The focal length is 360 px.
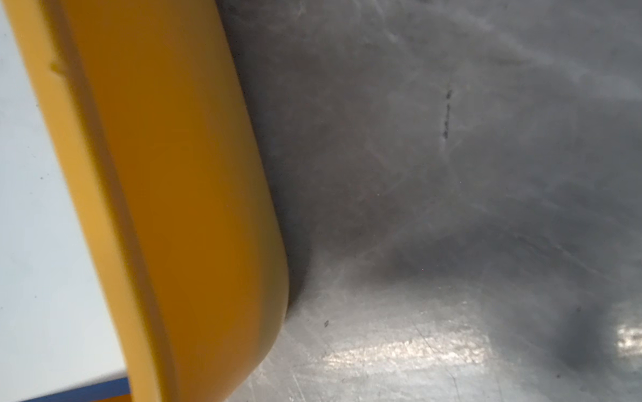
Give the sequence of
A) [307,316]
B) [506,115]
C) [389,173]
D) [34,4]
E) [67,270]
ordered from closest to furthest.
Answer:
[34,4]
[506,115]
[389,173]
[307,316]
[67,270]

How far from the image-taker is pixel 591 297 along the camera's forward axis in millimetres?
93

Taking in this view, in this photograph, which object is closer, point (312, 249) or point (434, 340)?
point (434, 340)

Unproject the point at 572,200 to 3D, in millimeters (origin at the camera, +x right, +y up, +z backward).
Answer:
(72, 0, -93)

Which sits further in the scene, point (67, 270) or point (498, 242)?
point (67, 270)

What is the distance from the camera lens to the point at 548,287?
0.098 meters

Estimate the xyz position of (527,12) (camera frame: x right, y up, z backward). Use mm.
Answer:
(57, 48, -96)

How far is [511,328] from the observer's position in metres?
0.105

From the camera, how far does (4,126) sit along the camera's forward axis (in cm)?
19.8

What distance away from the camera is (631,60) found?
0.276 feet

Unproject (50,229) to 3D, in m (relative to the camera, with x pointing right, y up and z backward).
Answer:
(-0.121, -0.014, -0.192)

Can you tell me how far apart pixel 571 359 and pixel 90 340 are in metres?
0.205

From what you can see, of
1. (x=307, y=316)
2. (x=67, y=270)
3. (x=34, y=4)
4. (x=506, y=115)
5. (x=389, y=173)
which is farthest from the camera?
(x=67, y=270)

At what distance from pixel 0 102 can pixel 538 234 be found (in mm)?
232

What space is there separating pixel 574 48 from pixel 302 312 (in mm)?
123

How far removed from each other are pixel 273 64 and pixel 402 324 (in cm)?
9.8

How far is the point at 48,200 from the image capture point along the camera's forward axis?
192 mm

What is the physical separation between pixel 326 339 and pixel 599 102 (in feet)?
0.388

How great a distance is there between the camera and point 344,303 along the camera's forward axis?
5.35 inches

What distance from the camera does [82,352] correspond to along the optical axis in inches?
7.48

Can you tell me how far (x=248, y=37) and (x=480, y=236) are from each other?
0.341ft

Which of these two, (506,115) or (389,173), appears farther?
(389,173)

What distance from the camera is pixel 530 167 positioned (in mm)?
98
